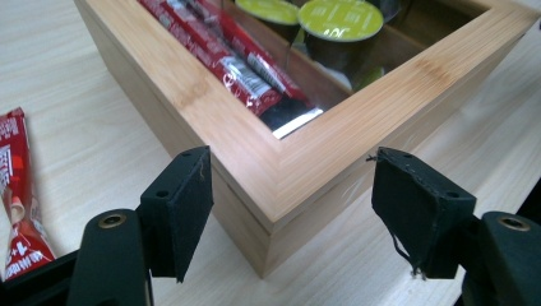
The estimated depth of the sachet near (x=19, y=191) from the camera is 16.3 cm.
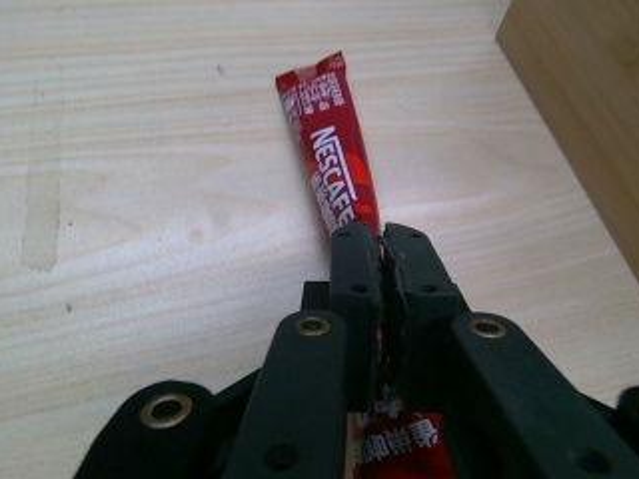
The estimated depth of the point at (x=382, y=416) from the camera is 8.0 cm.
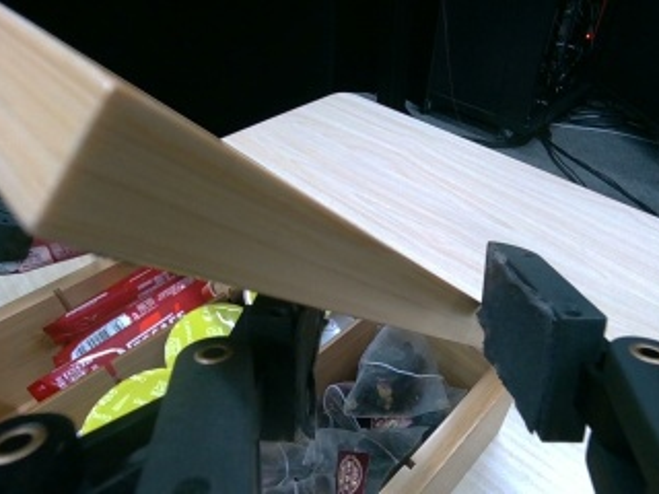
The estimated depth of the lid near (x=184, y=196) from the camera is 4.8 cm.
